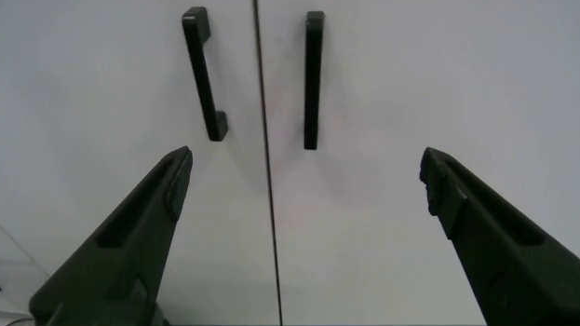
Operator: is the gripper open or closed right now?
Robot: the gripper is open, with its two fingers wide apart.
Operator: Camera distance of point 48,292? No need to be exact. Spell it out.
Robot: Six centimetres.
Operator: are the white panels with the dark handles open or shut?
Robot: they look shut, with just a narrow gap between them.
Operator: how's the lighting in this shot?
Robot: fairly dim and greyish
